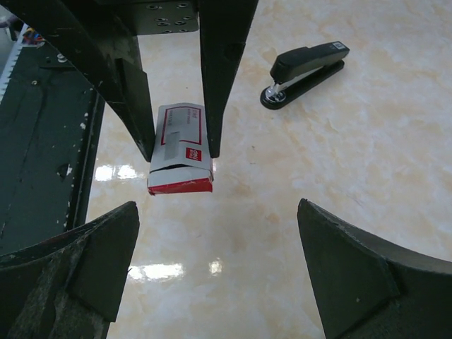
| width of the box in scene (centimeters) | 3.4 |
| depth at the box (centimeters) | 16.4 |
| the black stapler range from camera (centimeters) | 34.3 |
